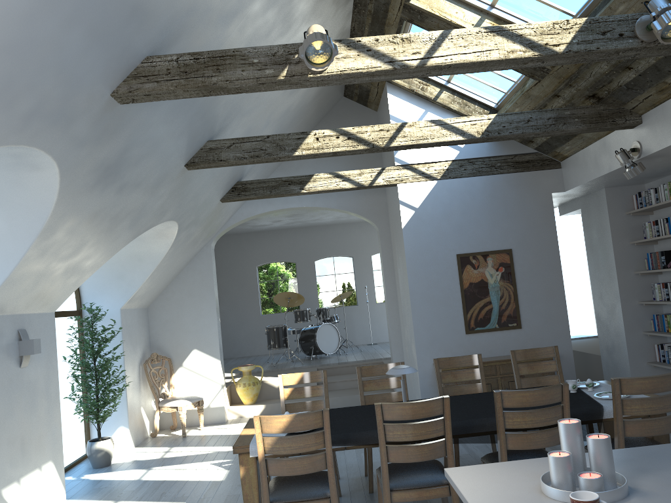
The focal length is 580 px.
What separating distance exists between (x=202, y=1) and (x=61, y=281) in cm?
290

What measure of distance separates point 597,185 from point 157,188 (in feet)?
17.7

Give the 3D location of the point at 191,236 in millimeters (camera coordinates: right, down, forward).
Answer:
(-1927, -206, 7785)

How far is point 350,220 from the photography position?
44.7 ft

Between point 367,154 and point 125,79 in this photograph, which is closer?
point 125,79

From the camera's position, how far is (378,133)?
5.73m

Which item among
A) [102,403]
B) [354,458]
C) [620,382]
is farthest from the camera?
[102,403]

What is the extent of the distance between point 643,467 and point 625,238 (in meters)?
6.07

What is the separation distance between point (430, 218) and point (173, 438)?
457 centimetres

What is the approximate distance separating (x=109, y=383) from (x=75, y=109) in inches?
176

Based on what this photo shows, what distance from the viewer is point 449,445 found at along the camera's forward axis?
3.59m

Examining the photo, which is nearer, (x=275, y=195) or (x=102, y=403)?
(x=102, y=403)

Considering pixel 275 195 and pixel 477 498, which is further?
pixel 275 195

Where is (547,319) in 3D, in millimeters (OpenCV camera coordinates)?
(2765, 885, 7580)

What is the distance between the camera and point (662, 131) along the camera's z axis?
548 cm

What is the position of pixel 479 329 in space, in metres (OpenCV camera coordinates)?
(1.87, 1.02, 7.54)

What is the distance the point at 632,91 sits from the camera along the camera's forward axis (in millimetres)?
5475

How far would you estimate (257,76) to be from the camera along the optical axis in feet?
12.2

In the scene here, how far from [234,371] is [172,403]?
2.79 m

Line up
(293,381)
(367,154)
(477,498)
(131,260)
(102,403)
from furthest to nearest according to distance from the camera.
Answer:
1. (367,154)
2. (131,260)
3. (102,403)
4. (293,381)
5. (477,498)

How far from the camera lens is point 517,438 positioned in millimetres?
3596

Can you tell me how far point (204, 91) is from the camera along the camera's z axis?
379 cm

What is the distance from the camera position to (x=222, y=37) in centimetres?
436
